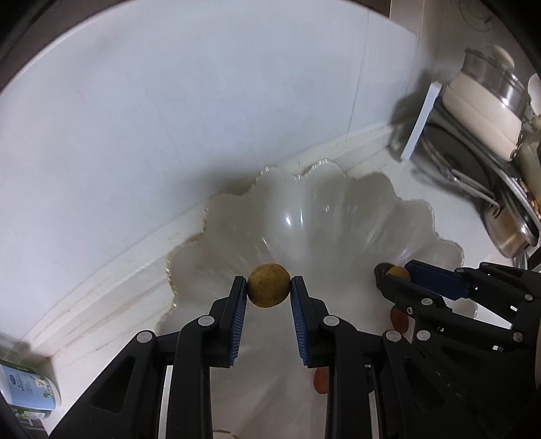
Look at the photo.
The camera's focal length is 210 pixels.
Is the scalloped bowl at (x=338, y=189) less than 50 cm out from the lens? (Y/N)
Y
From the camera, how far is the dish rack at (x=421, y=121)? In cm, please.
22.3 cm
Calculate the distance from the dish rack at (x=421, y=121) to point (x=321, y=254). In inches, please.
10.4 in
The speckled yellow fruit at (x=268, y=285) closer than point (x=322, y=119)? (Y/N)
Y
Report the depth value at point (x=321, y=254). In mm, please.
217 mm
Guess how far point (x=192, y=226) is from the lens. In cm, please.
19.6 cm
